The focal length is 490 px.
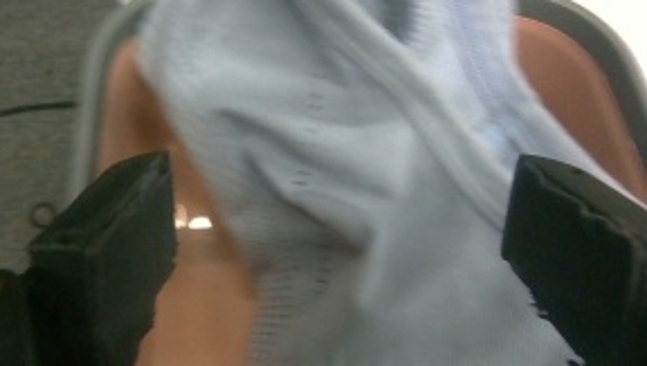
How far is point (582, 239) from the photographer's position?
0.08 metres

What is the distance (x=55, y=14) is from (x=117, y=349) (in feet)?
3.81

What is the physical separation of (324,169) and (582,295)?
2.66 inches

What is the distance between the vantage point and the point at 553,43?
20.3 cm

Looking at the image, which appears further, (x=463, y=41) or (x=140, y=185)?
(x=463, y=41)

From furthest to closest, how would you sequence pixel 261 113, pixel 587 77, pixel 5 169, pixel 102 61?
pixel 5 169 → pixel 587 77 → pixel 102 61 → pixel 261 113

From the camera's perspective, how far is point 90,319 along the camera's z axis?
0.215 feet

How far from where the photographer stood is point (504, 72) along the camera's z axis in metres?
0.15

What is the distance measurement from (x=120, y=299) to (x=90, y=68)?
0.339 feet

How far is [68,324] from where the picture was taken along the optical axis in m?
0.07

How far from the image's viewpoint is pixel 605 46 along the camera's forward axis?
19.1 centimetres

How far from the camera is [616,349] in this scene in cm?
7.1

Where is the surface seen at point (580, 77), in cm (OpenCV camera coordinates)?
(10.4, -4.3, 20.2)

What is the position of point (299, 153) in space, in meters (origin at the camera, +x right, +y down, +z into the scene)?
(-0.006, -0.008, 0.129)

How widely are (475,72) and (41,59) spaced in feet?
3.48

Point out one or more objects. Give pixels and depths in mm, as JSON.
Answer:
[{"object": "cloth", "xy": [349, 102], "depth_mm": 133}]

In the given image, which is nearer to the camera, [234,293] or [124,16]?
[124,16]

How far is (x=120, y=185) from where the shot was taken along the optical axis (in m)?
0.08
